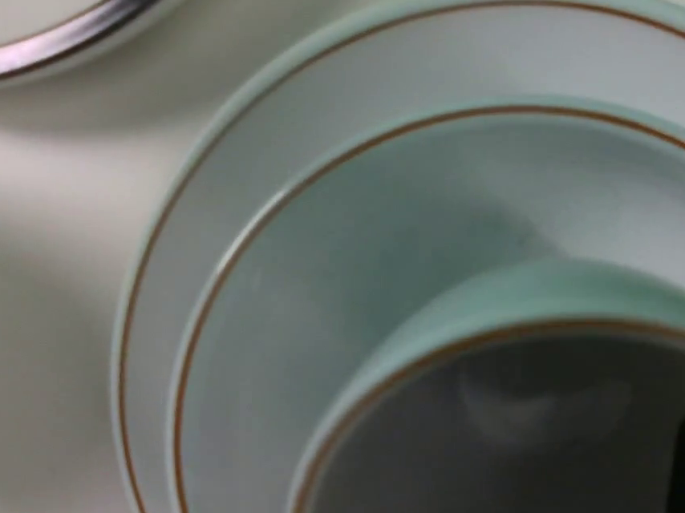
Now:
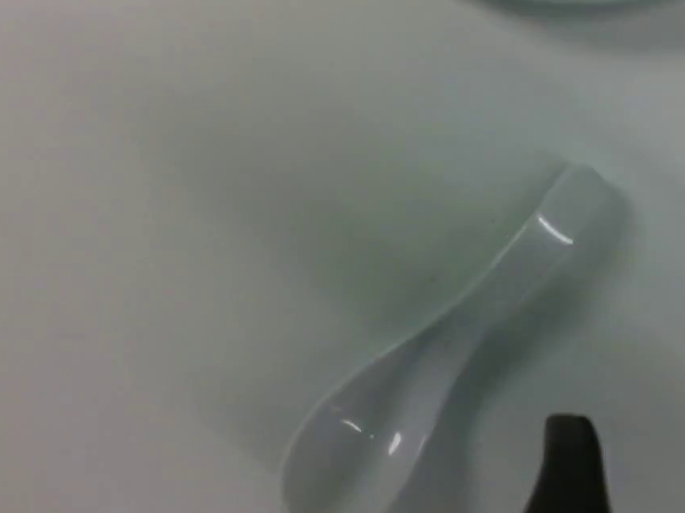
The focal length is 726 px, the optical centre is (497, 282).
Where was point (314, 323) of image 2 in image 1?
out of view
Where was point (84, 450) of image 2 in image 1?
out of view
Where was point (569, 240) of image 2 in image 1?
out of view
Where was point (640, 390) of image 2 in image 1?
out of view
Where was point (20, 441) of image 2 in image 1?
out of view
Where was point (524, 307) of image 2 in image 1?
out of view
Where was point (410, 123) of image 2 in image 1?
out of view
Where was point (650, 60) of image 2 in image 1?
out of view
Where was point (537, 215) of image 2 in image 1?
out of view
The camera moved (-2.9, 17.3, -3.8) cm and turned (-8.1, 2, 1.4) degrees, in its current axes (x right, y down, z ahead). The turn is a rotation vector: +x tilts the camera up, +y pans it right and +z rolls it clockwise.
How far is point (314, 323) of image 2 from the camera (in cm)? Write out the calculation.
Same point in image 1: out of view, so can't triangulate
Depth by eye ≈ 25.4 cm
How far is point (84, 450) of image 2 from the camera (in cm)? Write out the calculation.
Same point in image 1: out of view, so can't triangulate
Depth by eye ≈ 26.5 cm
